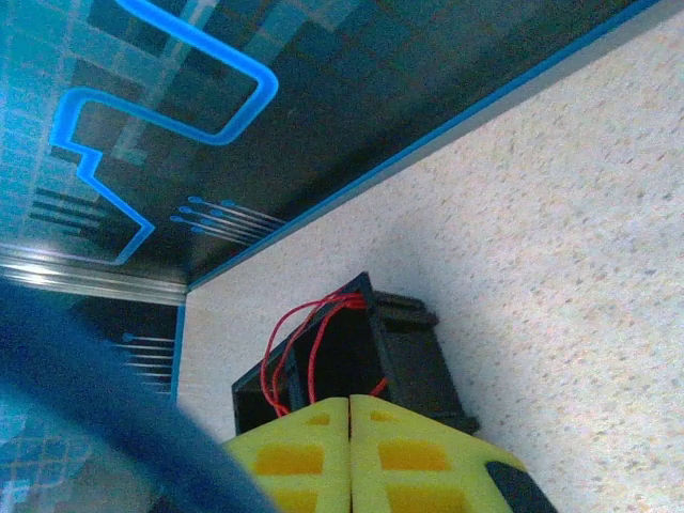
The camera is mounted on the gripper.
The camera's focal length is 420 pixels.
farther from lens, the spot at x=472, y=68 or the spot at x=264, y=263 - the spot at x=264, y=263
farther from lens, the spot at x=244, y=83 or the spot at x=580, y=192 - the spot at x=244, y=83
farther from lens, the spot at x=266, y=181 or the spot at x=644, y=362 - the spot at x=266, y=181
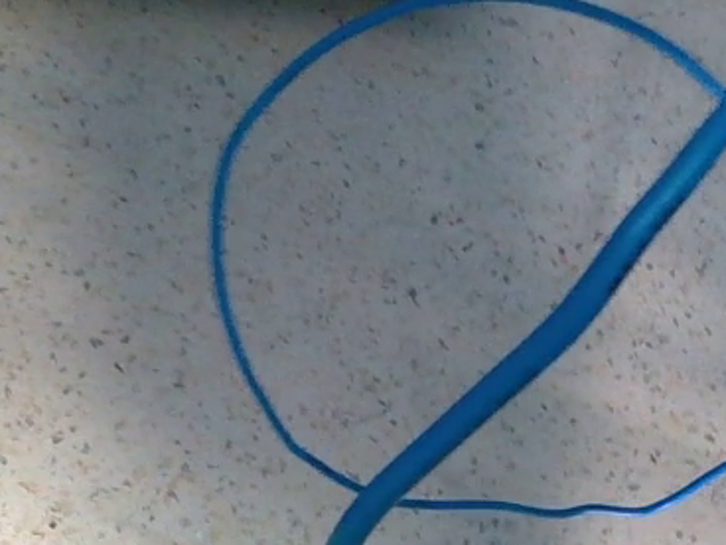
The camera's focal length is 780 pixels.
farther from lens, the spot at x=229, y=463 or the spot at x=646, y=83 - the spot at x=646, y=83
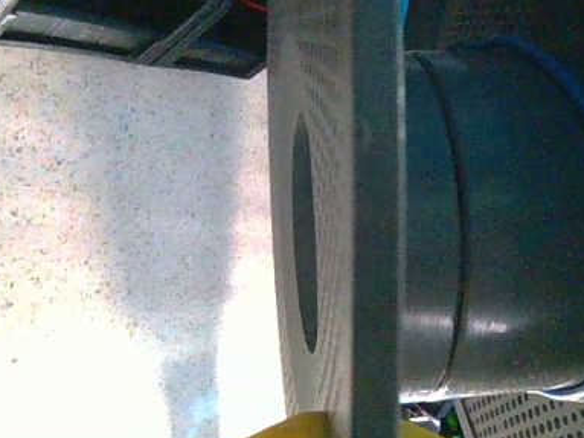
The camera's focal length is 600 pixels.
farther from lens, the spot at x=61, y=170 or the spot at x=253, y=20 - the spot at x=253, y=20
